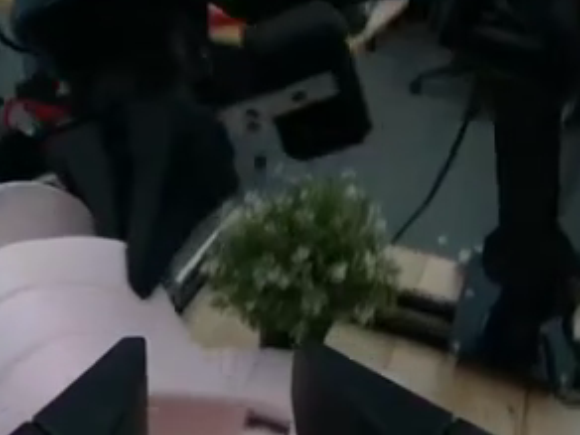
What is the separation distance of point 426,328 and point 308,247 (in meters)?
0.26

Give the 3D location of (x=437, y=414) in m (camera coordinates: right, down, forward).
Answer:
(0.017, 0.023, 0.079)

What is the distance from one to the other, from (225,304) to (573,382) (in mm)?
395

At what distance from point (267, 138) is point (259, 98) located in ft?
0.06

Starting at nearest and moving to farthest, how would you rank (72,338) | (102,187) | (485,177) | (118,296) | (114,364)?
1. (114,364)
2. (72,338)
3. (118,296)
4. (102,187)
5. (485,177)

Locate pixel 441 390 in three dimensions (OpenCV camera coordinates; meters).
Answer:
(0.162, 0.190, 0.737)

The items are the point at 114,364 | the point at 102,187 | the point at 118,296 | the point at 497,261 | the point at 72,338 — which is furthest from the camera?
the point at 497,261

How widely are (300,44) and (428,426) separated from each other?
204 millimetres

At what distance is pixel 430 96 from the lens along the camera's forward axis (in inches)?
153.38

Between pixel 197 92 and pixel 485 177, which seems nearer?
pixel 197 92

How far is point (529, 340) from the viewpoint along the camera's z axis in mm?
755

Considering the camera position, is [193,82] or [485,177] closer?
[193,82]

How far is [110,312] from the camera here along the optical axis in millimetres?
188

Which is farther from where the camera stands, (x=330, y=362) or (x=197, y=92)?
(x=197, y=92)

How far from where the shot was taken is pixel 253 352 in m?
0.71

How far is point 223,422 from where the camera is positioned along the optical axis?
204 millimetres

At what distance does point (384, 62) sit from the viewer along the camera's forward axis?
438.3 centimetres

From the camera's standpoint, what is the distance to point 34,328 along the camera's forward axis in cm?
17.4

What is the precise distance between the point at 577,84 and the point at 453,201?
2.36m

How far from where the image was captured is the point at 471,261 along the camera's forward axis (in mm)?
909

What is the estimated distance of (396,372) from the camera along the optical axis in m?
0.75

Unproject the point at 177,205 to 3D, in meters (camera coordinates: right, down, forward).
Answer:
(-0.043, -0.005, 0.242)

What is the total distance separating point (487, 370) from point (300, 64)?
0.60 meters
